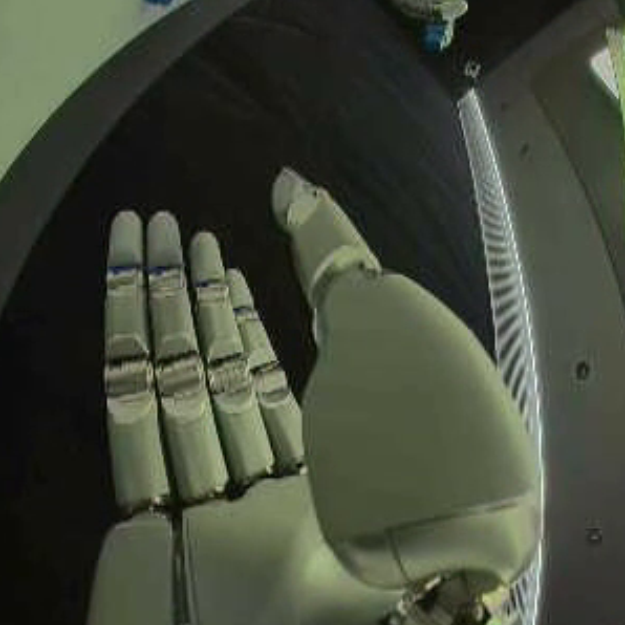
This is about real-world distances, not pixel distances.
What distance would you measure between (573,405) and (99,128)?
1.730 meters

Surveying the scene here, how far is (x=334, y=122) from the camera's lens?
1.046m

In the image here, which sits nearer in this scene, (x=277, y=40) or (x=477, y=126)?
(x=277, y=40)

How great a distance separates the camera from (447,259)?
1264 millimetres

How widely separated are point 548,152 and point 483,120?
877 millimetres

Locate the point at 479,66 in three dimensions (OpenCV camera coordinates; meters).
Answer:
(1.675, -2.015, 2.148)

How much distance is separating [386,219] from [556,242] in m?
1.153

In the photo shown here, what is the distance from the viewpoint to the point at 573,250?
1.153m

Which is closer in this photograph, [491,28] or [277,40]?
[277,40]

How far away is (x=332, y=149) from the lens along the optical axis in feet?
3.256

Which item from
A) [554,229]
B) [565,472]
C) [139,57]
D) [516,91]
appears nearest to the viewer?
[139,57]

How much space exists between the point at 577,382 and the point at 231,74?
6.002ft

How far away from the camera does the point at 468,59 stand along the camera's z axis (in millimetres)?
2159

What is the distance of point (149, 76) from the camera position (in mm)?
260

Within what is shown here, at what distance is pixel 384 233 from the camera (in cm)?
103.3

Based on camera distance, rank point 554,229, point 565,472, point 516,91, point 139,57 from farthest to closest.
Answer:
point 516,91 > point 554,229 > point 565,472 > point 139,57

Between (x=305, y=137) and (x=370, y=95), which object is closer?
(x=305, y=137)

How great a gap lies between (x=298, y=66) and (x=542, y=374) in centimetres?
168.5

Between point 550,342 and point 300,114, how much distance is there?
4.950ft

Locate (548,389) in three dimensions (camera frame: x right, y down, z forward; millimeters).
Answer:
(1202, 320, 1122)

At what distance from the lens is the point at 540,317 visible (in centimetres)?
127.0

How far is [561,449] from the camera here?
97.2cm

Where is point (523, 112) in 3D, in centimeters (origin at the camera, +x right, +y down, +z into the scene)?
(167.9, -129.2, 166.3)
